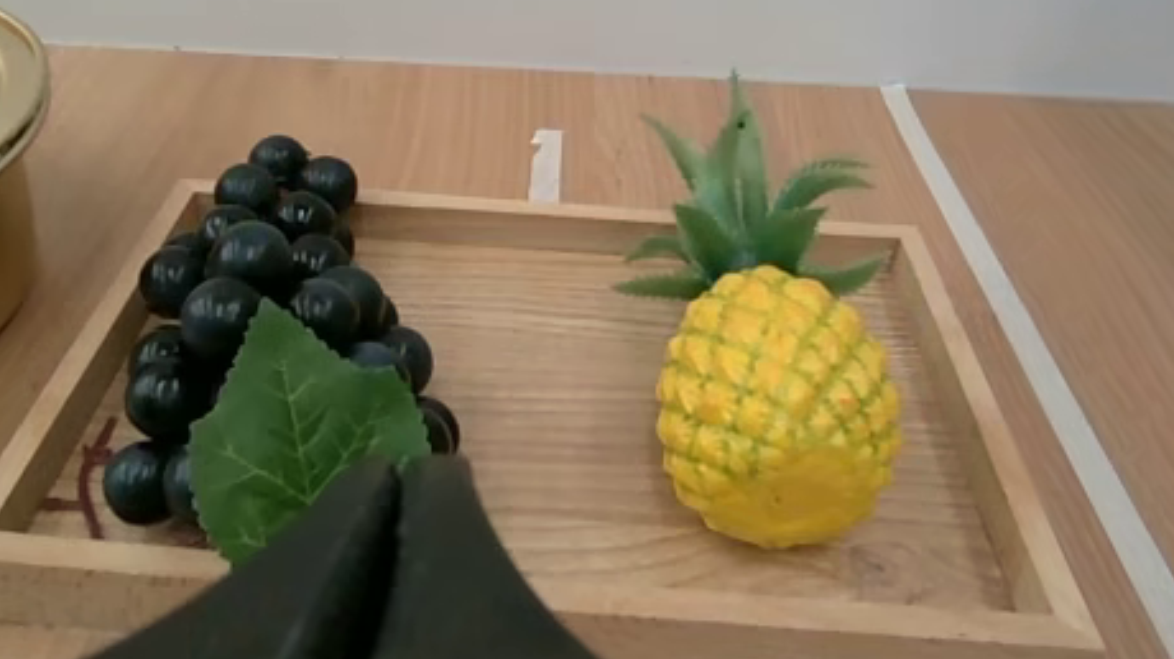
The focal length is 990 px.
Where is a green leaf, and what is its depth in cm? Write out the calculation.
Position in the image: (297, 430)
Edges: (191, 467), (365, 367)
Size in pixels = sqrt((365 - 191)^2 + (467 - 367)^2) = 201 px
Physical size ≈ 4.3 cm
Distance from the camera = focal length * physical size / size in pixels = 990 * 4.3 / 201 = 21.2 cm
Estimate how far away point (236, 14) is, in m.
0.481
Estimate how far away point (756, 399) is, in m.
0.221
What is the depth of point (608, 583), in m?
0.242
